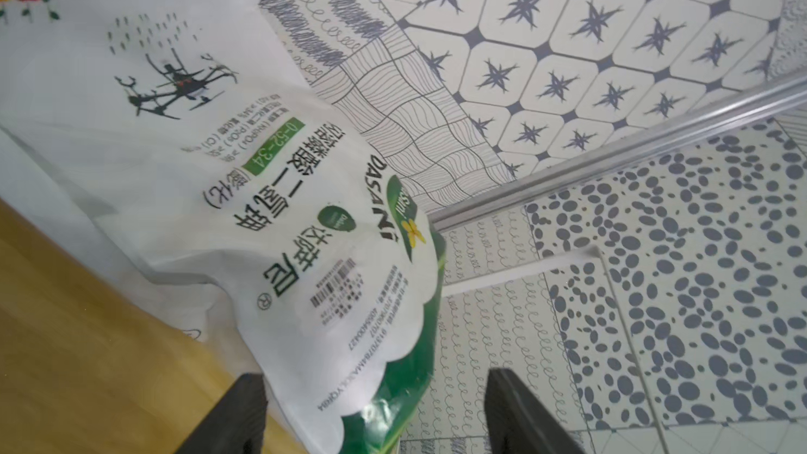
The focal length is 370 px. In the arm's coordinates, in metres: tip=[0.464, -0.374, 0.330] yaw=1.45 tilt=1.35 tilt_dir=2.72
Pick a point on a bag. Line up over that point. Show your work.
Bag: at (200, 139)
Where the gripper would land: (170, 438)
Offset right in the picture ≈ -0.044 m, ignoring height (the point only appears right of the landing spot because of the viewpoint)
Offset up in the picture ≈ 0.098 m
Picture right, in the arm's axes = (cos(yaw), sin(yaw)) = (cos(1.45), sin(1.45)) = (0.121, 0.993)
Picture up, in the arm's axes = (-sin(yaw), cos(yaw)) = (-0.993, 0.121)
Move = offset right × picture right + offset up × picture up = -0.044 × (0.121, 0.993) + 0.098 × (-0.993, 0.121) = (-0.103, -0.032) m
New position = tip + move = (0.464, -0.374) + (-0.103, -0.032) = (0.361, -0.406) m
Length of the move = √((-0.103)² + (-0.032)²) = 0.108 m
Lined up to begin with (within 0.02 m)? 0.108 ≥ 0.02, so no
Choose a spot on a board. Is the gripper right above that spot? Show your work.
Board: at (2, 296)
Where the gripper would land: (170, 438)
Offset right in the picture ≈ -0.069 m
Offset up in the picture ≈ 0.027 m
Picture right, in the arm's axes = (cos(yaw), sin(yaw)) = (cos(1.45), sin(1.45)) = (0.121, 0.993)
Picture up, in the arm's axes = (-sin(yaw), cos(yaw)) = (-0.993, 0.121)
Move = offset right × picture right + offset up × picture up = -0.069 × (0.121, 0.993) + 0.027 × (-0.993, 0.121) = (-0.035, -0.065) m
New position = tip + move = (0.464, -0.374) + (-0.035, -0.065) = (0.429, -0.439) m
Length of the move = √((-0.035)² + (-0.065)²) = 0.074 m
Lined up (within 0.02 m)? 0.074 ≥ 0.02, so no
